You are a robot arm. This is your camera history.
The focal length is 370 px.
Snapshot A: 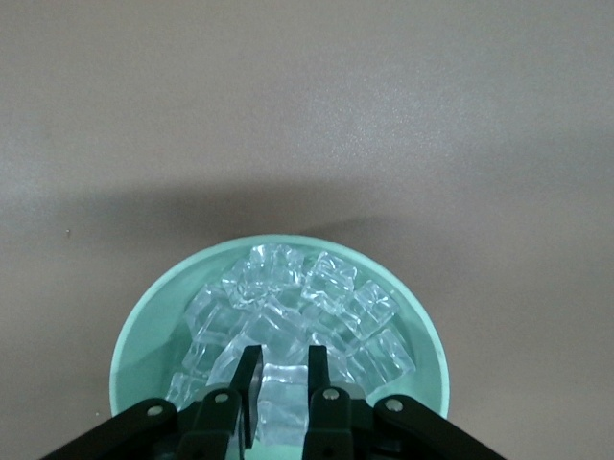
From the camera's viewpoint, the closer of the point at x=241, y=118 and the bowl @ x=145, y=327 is the bowl @ x=145, y=327.
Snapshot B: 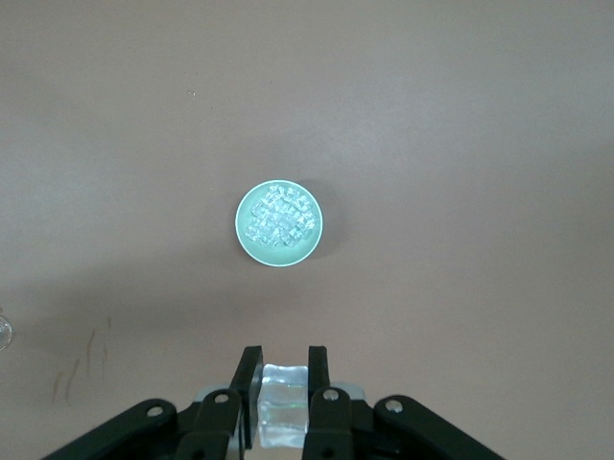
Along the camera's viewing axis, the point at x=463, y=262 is 633 millimeters out.
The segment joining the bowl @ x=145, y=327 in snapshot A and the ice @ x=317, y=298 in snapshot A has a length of 75 millimeters.
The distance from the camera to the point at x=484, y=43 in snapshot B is 585 millimeters.
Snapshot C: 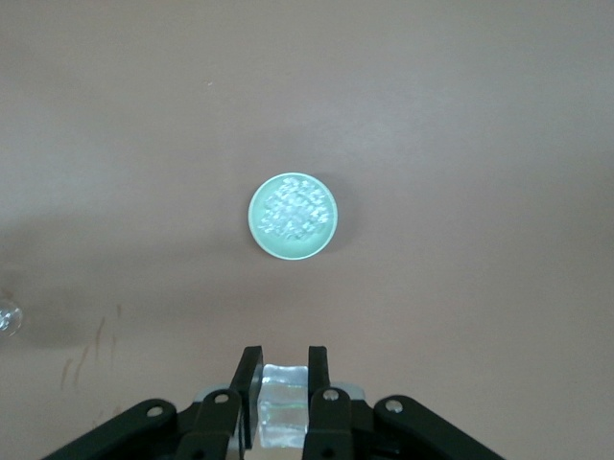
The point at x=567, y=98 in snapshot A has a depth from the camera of 180 millimeters.
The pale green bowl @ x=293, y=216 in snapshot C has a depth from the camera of 600 millimeters.
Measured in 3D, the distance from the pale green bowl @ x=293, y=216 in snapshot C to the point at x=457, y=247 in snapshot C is 283 millimeters.
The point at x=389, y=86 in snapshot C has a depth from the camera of 590 millimeters.
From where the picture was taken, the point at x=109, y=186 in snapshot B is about 619 millimeters away.
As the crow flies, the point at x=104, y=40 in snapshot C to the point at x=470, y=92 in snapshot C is 590 millimeters.
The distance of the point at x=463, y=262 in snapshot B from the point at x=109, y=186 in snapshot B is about 613 millimeters.
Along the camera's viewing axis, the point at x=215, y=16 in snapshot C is 578 millimeters out.
